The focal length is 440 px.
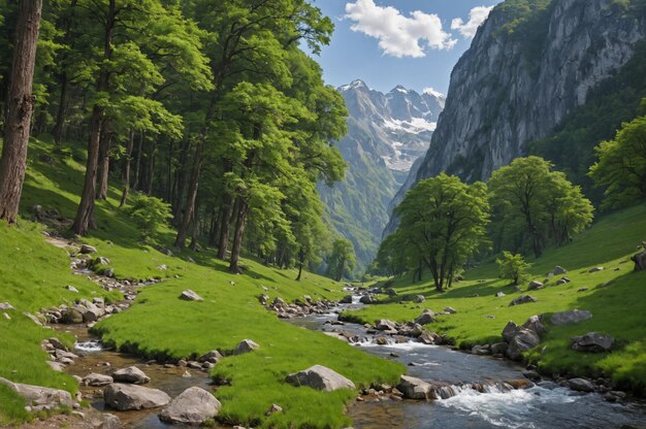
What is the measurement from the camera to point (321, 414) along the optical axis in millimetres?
13508

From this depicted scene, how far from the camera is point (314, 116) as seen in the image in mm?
55562

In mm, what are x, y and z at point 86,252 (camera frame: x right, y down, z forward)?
(-18149, 2886, 33688)

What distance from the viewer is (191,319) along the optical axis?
2452cm

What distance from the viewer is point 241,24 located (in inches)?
1845

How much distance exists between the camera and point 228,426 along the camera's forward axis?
12922 millimetres

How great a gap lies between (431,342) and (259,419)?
22270 mm

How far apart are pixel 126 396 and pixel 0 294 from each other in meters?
9.90

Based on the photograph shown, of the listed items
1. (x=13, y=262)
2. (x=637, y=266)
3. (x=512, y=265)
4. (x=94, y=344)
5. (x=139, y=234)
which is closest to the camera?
(x=94, y=344)

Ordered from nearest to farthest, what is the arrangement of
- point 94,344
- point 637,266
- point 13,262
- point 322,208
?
point 94,344
point 13,262
point 637,266
point 322,208

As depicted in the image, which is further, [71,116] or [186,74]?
[71,116]

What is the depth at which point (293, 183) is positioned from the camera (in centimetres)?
5150

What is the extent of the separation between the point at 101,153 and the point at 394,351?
124 ft

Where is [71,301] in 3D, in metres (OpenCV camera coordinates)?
(-13.30, 4.61, 23.27)

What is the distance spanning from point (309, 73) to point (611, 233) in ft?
187

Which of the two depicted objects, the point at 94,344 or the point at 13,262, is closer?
the point at 94,344

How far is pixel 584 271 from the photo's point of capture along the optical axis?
52156 mm

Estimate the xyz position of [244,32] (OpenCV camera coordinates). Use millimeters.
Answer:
(-8900, -20535, 49562)

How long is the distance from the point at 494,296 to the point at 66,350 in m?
47.0

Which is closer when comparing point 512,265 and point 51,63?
point 51,63

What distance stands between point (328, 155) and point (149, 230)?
26319 mm

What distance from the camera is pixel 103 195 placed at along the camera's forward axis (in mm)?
50312

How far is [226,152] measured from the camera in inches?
1791
